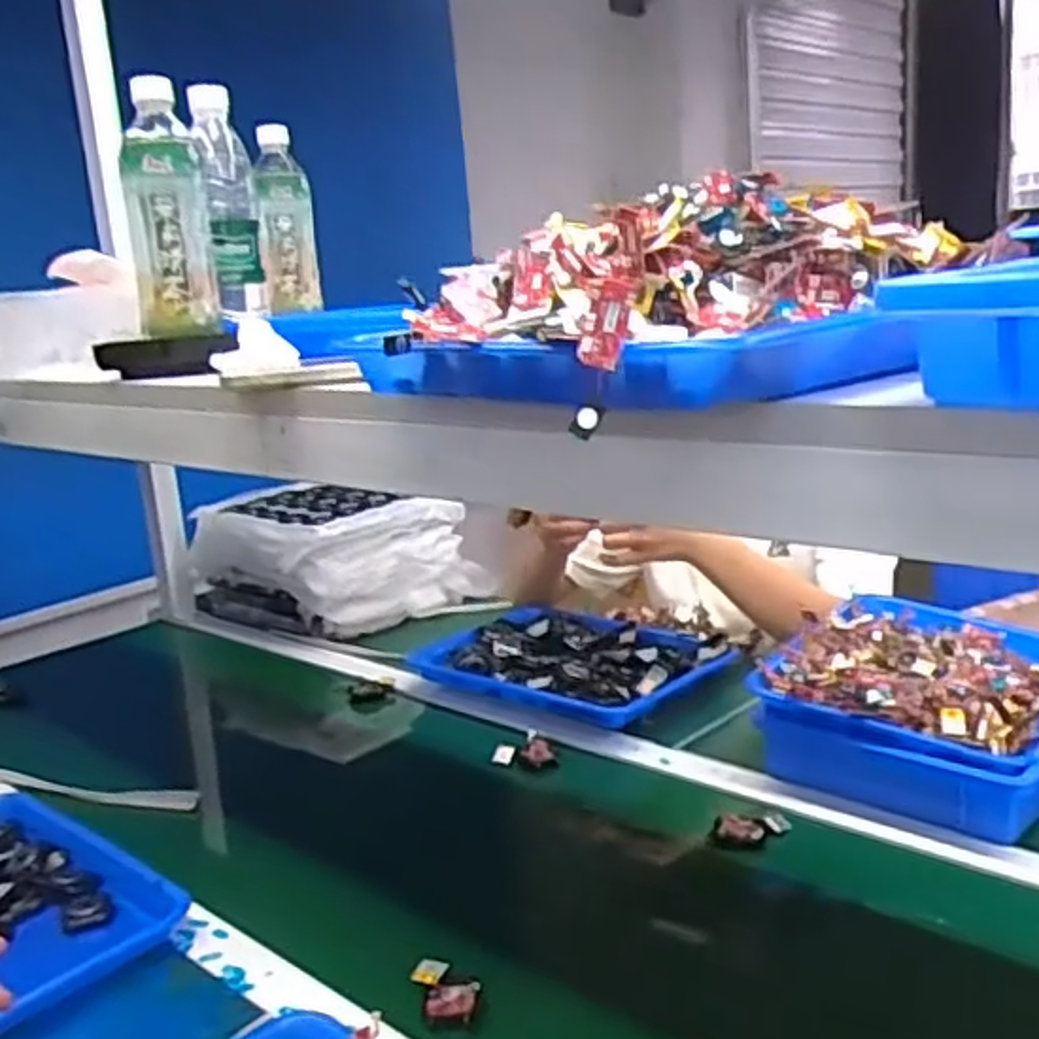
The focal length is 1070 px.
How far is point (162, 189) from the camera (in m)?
0.804
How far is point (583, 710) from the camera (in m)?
1.250
